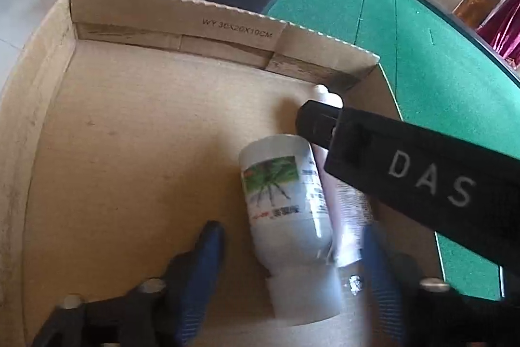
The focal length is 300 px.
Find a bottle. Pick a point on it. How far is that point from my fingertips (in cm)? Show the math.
Where the fingertips would meet: pixel (293, 226), depth ≈ 13.1 cm
Bottle: pixel (289, 206), depth ≈ 11.2 cm
Forward = object depth − fingertip depth = 11.2 − 13.1 = -1.9 cm
Right of the fingertips ≈ -0.1 cm
Down from the fingertips ≈ -1.3 cm
Distance = √(forward² + right² + down²) = √((-1.9)² + (-0.1)² + (-1.3)²) = 2.3 cm
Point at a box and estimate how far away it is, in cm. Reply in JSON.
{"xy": [179, 32], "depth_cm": 14.8}
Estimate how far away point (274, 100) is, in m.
0.18
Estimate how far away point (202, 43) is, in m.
0.16
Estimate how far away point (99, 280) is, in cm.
9.5
